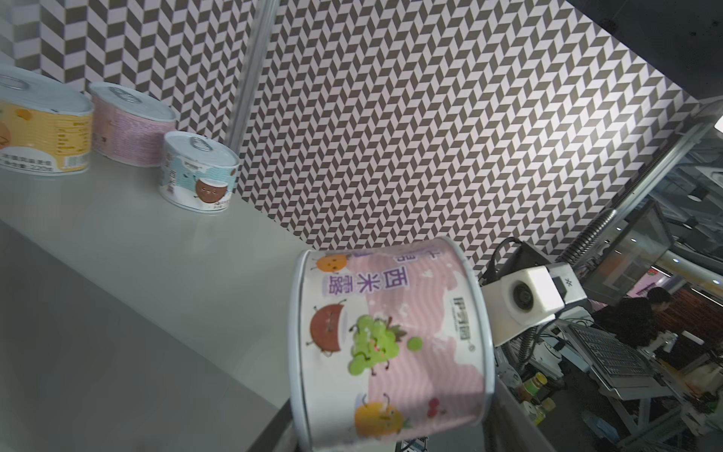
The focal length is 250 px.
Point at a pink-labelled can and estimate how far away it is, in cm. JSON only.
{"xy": [392, 350], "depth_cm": 7.1}
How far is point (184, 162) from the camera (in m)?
0.287
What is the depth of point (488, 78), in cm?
61.7
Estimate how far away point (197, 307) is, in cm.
22.3
